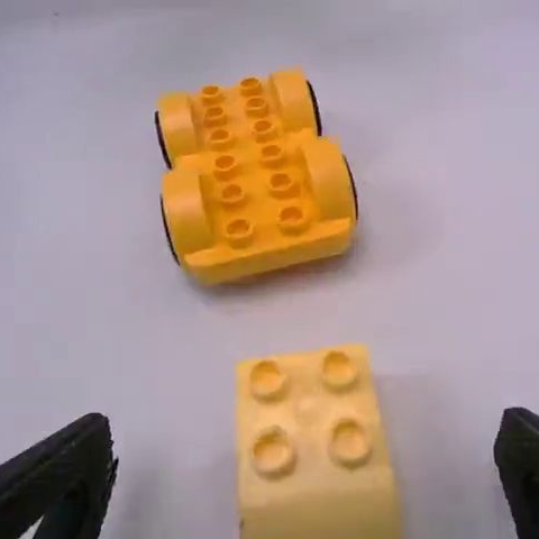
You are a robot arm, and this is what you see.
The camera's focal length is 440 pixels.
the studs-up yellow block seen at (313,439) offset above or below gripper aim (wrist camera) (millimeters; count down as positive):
2
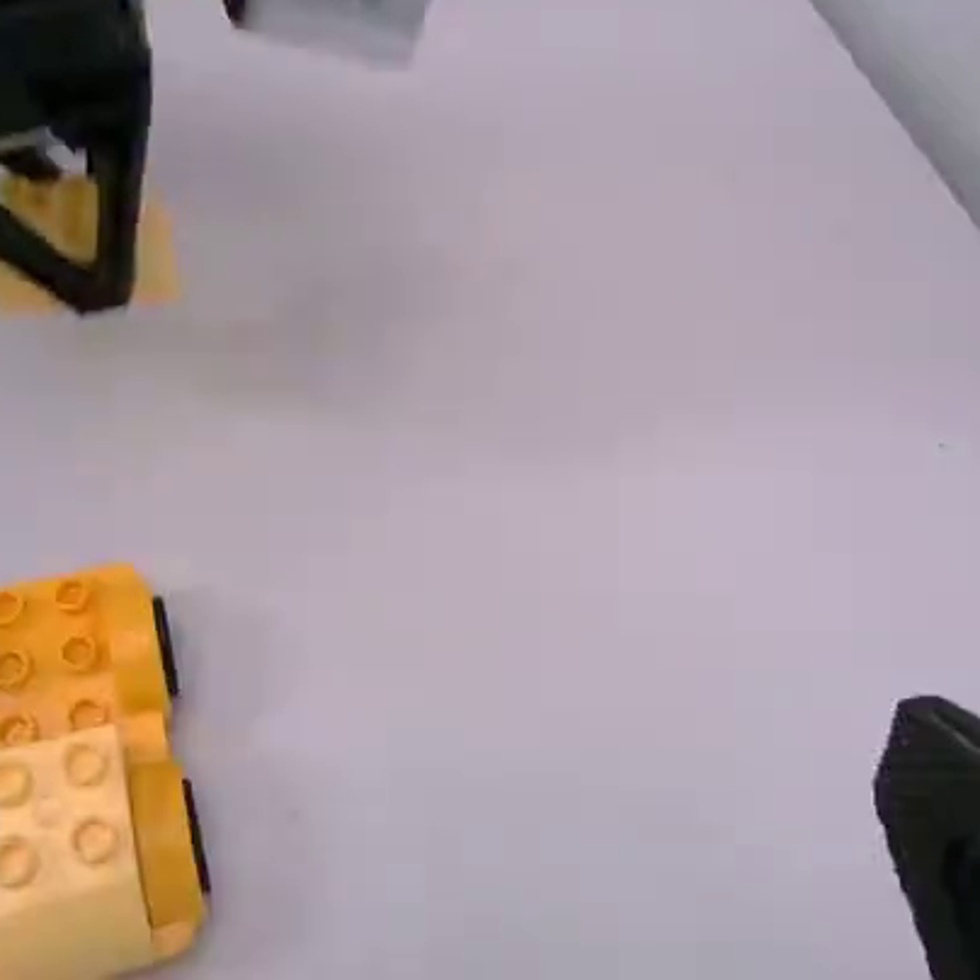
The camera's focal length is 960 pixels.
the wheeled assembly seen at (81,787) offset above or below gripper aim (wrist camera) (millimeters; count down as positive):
89
